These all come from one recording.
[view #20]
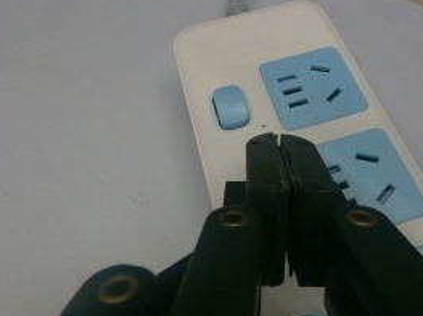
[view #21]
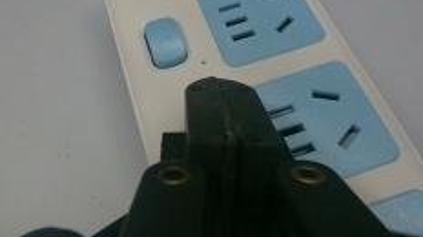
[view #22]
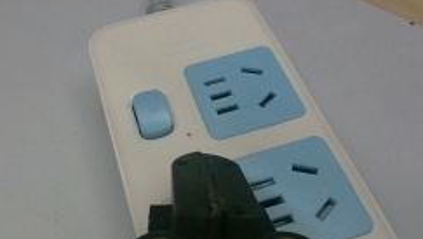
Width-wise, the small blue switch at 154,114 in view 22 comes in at 1 cm.
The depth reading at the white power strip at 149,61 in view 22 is 14 cm.
